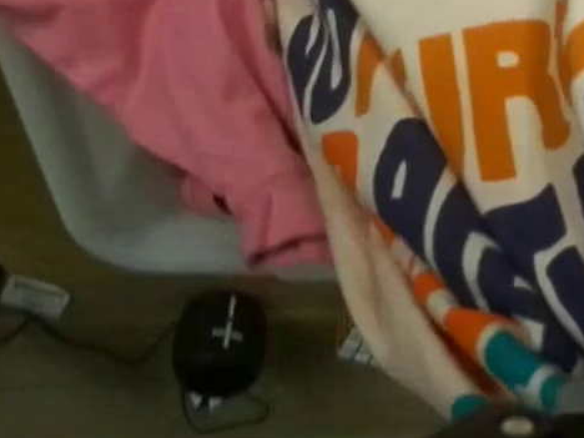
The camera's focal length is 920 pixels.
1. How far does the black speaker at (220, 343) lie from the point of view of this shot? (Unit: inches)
Estimated at 38.1 inches.
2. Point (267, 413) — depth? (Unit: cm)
About 118.7 centimeters.
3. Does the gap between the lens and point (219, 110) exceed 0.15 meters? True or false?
true
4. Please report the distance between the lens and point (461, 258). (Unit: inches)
It's roughly 6.6 inches from the lens.
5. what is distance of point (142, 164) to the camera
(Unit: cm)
Somewhere near 49.4 centimeters.
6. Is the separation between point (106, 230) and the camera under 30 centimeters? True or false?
false
